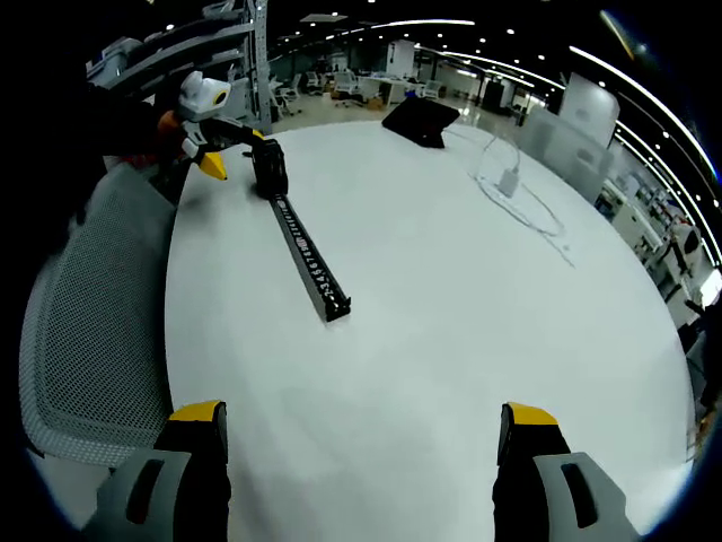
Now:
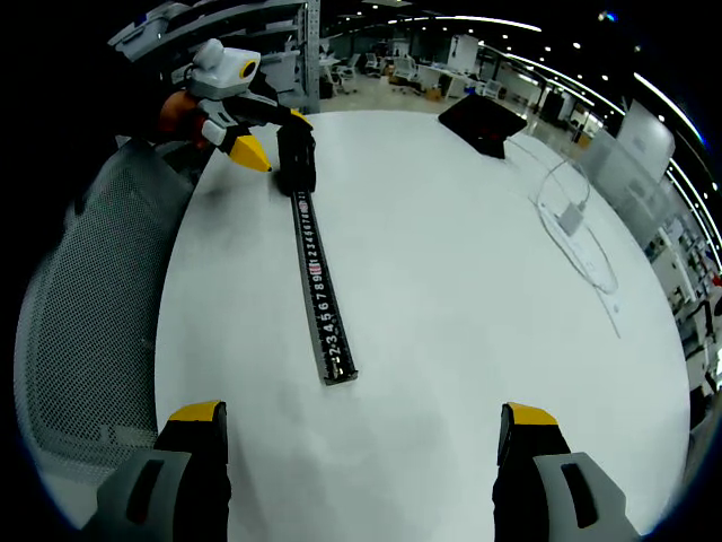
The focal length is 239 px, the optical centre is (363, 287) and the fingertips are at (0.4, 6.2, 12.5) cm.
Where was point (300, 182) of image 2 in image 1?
[275, 188]
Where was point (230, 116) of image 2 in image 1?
[203, 136]
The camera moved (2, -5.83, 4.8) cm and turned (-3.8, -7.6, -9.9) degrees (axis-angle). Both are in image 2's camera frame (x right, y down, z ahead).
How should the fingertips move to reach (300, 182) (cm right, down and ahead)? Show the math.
Same point in image 1: (275, 188)
Lens distortion: too large to triangulate
Estimated depth ≈ 27.9 cm
Right of the camera ≈ -8.1 cm
Down from the camera ≈ -13.5 cm
From the fingertips = (right, down, depth) - fingertips = (-8.1, -13.5, 27.9) - (0.4, 6.2, 12.5) = (-8.5, -19.7, 15.4) cm
Between the fingers? no
